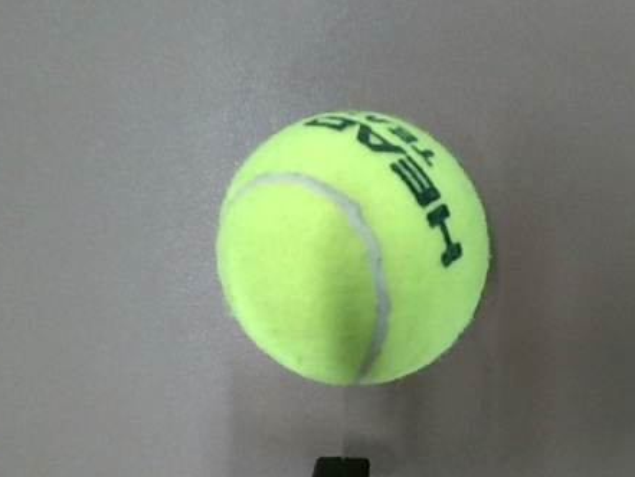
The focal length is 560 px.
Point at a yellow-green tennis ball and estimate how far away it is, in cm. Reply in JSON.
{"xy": [353, 242], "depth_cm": 11.4}
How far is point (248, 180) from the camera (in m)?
0.124
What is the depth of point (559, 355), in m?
0.168
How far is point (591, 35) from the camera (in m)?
0.160
